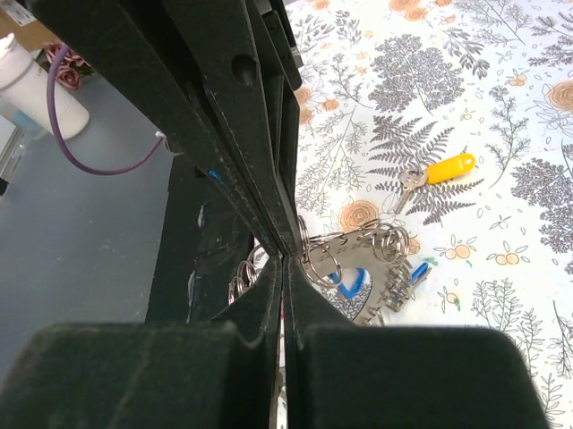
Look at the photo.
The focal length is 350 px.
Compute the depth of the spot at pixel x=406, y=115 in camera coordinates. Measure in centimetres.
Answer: I'd estimate 39.6 cm.
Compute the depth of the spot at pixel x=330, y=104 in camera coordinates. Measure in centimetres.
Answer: I'd estimate 44.9 cm.
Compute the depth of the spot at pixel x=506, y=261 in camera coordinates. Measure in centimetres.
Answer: I'd estimate 28.3 cm.
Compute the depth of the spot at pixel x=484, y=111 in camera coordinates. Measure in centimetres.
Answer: I'd estimate 36.3 cm.
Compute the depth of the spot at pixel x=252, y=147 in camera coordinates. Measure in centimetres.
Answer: I'd estimate 12.4 cm.
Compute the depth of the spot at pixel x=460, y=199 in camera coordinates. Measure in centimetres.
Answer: I'd estimate 32.3 cm.
